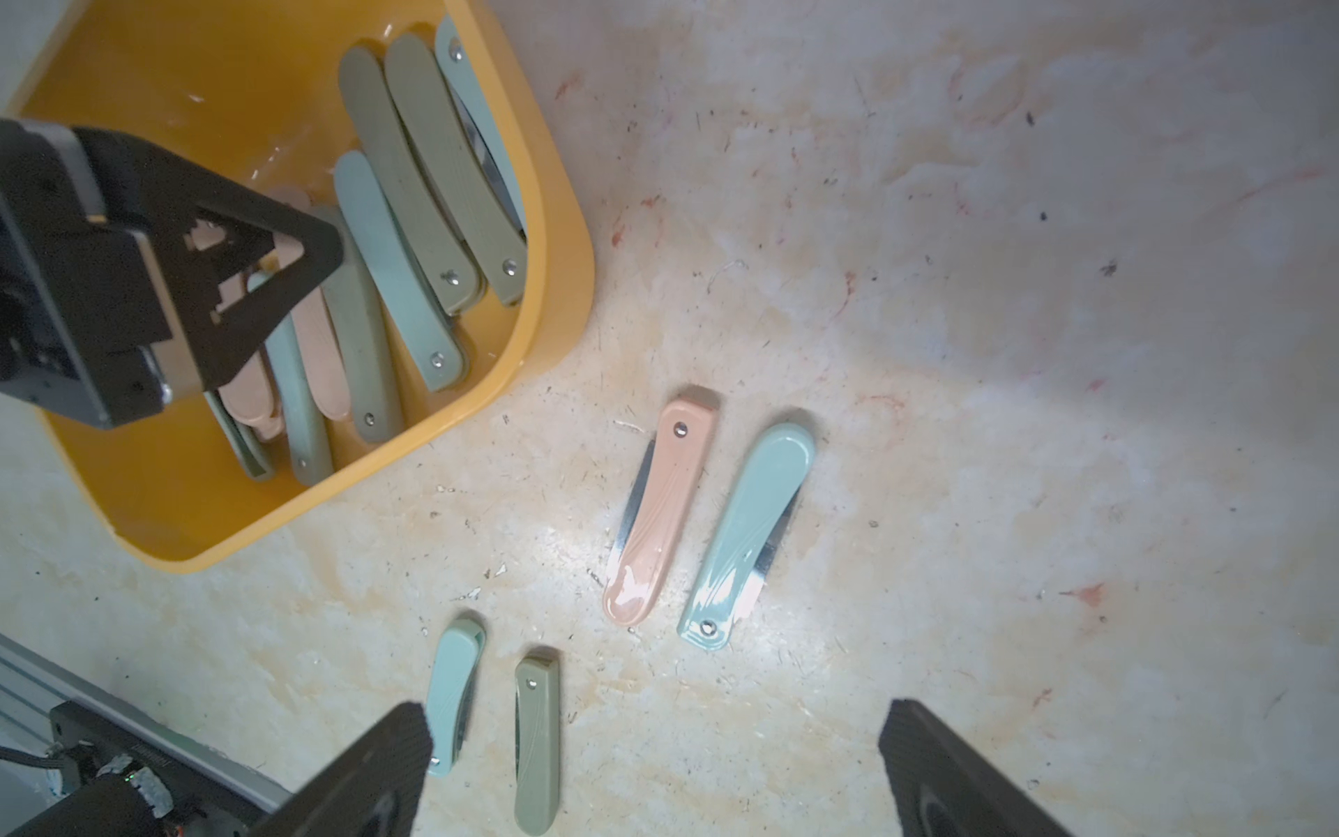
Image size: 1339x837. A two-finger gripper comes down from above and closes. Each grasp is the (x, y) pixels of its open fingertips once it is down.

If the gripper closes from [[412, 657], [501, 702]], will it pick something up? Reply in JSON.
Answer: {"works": true}

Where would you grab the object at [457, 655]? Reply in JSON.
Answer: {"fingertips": [[421, 674], [485, 711]]}

